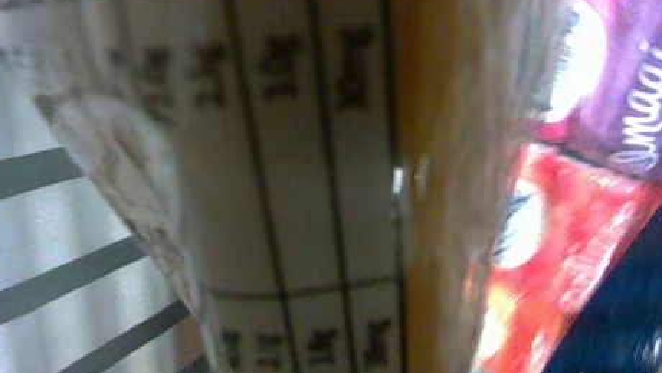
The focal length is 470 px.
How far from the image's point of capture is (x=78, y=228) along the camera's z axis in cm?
14.7

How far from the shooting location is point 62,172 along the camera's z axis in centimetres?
13.8

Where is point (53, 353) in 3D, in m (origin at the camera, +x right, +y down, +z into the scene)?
(-0.086, 0.052, 0.152)

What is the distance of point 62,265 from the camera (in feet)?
0.480

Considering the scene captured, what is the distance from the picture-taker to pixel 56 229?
14.1cm

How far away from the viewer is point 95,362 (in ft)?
0.546

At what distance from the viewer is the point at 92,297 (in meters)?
0.158

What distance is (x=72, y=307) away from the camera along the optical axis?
0.153 metres

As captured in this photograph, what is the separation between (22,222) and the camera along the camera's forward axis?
133mm

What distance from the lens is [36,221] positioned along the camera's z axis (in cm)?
13.6
